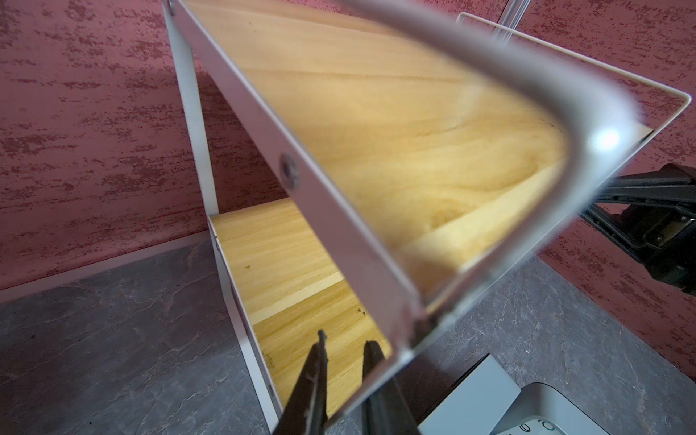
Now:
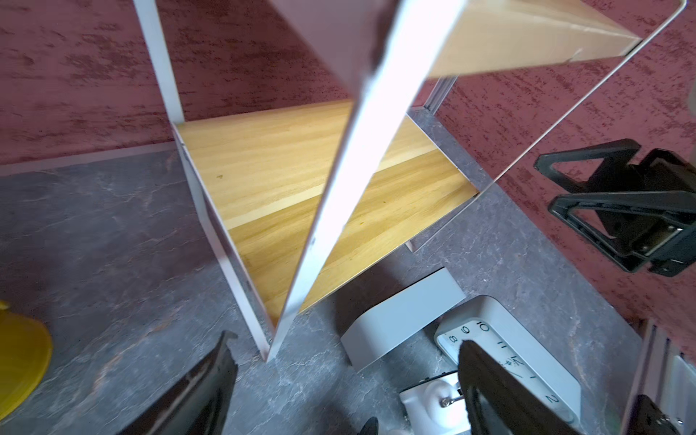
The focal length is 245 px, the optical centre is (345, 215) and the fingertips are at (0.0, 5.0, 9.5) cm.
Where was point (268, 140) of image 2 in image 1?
[293, 225]
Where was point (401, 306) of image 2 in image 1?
[453, 415]
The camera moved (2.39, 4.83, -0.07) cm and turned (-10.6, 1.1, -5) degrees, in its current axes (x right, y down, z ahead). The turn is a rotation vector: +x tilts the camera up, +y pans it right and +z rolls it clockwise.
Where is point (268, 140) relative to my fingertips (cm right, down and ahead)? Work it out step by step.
Match in image 1: (293, 225)
Lens distortion: small, but non-square pixels can throw off triangulation
Depth ≈ 25.0 cm
Right of the camera ≈ -7.9 cm
Down from the camera ≈ -7.3 cm
Offset = (right, down, depth) - fingertips = (-7.9, -7.3, 25.0) - (0.0, 5.0, 9.5) = (-7.9, -12.3, 15.5) cm
Would the fingertips close on that exact spot? no
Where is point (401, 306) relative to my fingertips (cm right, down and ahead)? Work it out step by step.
Match in image 1: (453, 415)
Lens distortion: small, but non-square pixels can throw off triangulation
Depth ≈ 26.7 cm
Right of the camera ≈ 6.2 cm
Down from the camera ≈ 9.3 cm
Offset = (right, down, depth) - fingertips = (6.2, 9.3, 26.7) - (0.0, 5.0, 9.5) = (6.2, 4.3, 17.2) cm
Would the fingertips close on that exact spot? no
